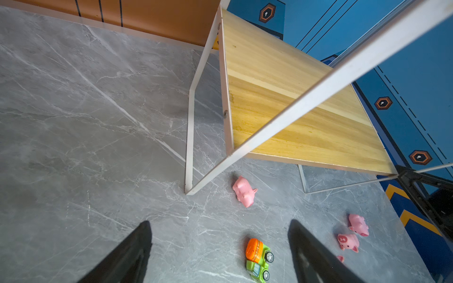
* **the pink pig at column 244, row 192 width estimate:** 0.041 m
